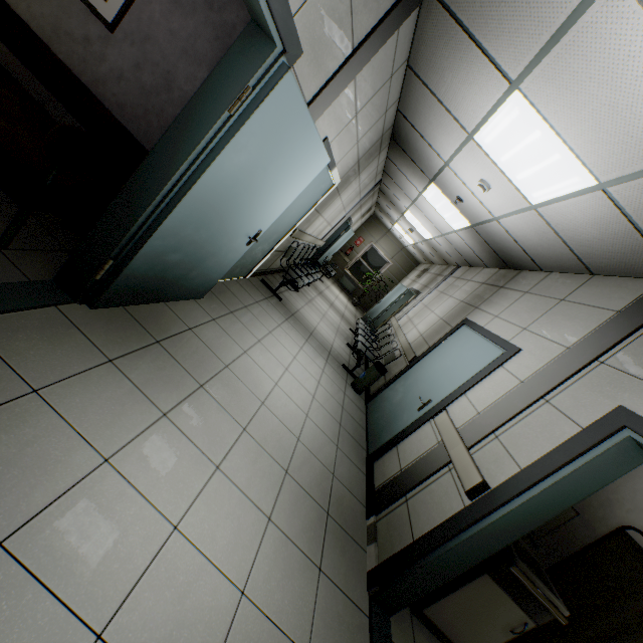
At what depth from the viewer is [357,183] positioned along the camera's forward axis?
20.6ft

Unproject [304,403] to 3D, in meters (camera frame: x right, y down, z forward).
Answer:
(-0.20, 0.97, 3.82)

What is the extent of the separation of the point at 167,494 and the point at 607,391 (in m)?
2.93

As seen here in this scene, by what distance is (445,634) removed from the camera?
257 centimetres

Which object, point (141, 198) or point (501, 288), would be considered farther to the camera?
point (501, 288)

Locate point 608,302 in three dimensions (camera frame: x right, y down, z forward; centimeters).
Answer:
(264, -17, 296)

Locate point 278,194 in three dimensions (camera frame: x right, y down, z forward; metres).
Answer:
(-0.39, -1.17, 2.96)

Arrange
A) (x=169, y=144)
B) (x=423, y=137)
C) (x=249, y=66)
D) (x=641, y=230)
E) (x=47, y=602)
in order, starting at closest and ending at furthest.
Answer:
(x=47, y=602) → (x=249, y=66) → (x=169, y=144) → (x=641, y=230) → (x=423, y=137)

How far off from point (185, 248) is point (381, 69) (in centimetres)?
245

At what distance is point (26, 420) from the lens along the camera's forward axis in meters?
1.51

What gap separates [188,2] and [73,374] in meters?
2.86

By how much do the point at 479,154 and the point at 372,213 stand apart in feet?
34.7

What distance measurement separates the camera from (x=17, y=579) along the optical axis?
1.14 m

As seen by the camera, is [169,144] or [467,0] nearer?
[169,144]

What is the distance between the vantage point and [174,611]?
1.42m

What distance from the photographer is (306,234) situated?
20.6 ft

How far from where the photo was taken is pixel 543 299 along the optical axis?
12.7 ft

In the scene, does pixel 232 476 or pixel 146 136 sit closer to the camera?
pixel 232 476

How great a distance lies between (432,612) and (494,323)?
3.25 m

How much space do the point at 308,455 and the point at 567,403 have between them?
2.19 metres

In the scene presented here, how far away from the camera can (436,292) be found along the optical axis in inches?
313

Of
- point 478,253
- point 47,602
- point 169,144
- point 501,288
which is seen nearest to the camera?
point 47,602

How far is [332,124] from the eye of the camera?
3123mm
